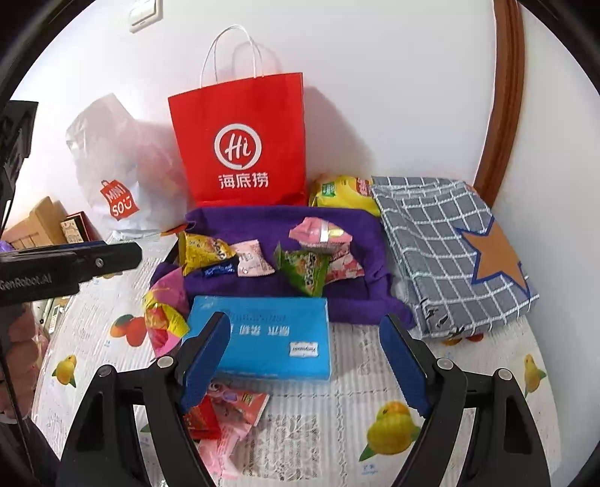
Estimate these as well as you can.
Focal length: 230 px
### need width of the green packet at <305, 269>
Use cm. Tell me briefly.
The width across the green packet at <305, 269> works out to 5.0 centimeters.

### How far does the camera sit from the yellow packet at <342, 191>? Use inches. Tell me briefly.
The estimated depth of the yellow packet at <342, 191> from the camera is 17.0 inches.

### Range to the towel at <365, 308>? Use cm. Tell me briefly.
The distance between the lens and the towel at <365, 308> is 25.9 centimeters.

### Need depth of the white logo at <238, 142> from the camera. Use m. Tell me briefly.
The camera sees the white logo at <238, 142> at a depth of 0.336 meters.

